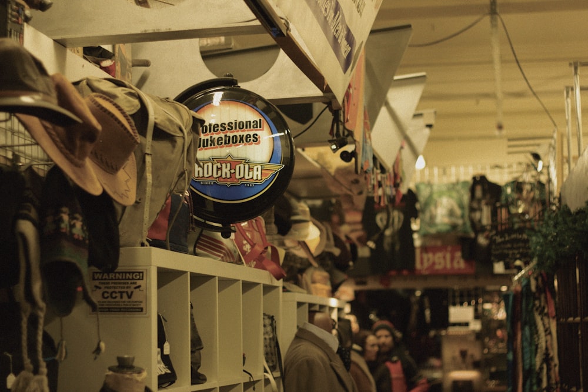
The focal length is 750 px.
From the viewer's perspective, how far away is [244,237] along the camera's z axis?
13.2ft

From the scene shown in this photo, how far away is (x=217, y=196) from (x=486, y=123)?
410 inches

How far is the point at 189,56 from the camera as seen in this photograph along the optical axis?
3.68m

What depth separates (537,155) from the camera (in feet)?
28.8

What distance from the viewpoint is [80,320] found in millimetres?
2533

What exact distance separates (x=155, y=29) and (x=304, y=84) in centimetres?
112

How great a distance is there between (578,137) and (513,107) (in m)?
6.29

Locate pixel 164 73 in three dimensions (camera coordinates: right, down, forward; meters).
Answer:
(-0.63, -0.59, 3.65)

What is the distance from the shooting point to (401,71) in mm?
10016

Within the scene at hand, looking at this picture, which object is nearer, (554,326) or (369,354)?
(554,326)

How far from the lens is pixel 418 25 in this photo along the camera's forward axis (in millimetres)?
8578

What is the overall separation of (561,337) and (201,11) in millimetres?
4801

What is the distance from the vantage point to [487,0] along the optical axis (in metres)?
7.91

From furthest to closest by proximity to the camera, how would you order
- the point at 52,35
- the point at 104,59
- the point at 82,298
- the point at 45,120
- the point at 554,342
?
the point at 554,342
the point at 104,59
the point at 52,35
the point at 82,298
the point at 45,120

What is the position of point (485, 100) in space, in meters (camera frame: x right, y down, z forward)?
(2.92, -1.46, 11.49)

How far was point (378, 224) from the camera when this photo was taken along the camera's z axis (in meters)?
11.0

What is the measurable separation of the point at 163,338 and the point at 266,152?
84 centimetres

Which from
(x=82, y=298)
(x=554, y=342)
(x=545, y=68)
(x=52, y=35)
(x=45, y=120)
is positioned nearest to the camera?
(x=45, y=120)

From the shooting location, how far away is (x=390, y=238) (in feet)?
40.3

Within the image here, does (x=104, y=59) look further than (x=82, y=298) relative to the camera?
Yes

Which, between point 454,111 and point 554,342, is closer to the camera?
point 554,342

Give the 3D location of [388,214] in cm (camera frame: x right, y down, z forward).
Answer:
(123, 24, 980)

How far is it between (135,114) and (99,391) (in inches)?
35.8
